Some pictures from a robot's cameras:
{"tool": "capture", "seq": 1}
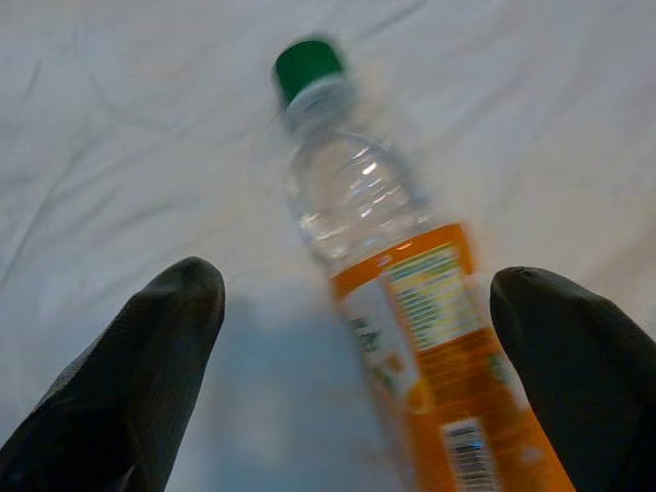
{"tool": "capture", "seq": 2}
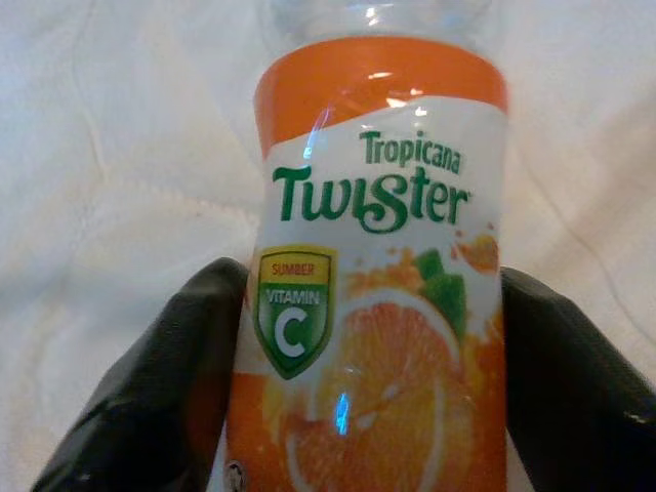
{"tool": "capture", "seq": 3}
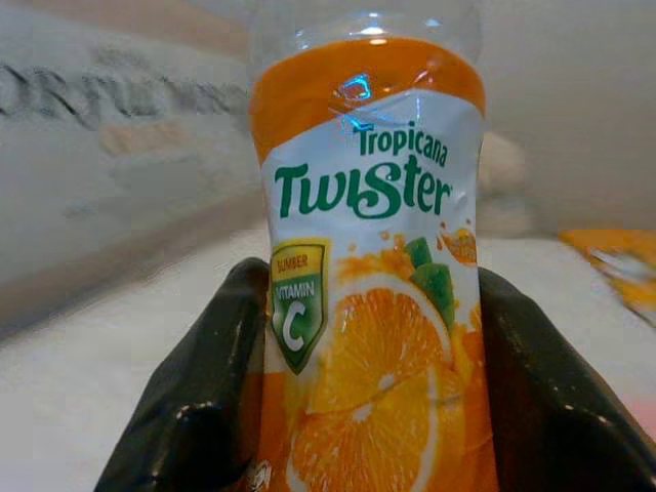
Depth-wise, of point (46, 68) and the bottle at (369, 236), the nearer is the bottle at (369, 236).
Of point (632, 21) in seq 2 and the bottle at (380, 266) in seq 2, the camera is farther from point (632, 21) in seq 2.
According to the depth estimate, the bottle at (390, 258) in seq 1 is 14.0 cm from the camera.
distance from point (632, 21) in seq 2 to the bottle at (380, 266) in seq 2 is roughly 11.4 cm
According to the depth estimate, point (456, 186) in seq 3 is 7.9 cm from the camera.
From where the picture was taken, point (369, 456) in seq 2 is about 6.3 cm away.
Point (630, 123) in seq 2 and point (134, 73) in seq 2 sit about 14.2 cm from each other.
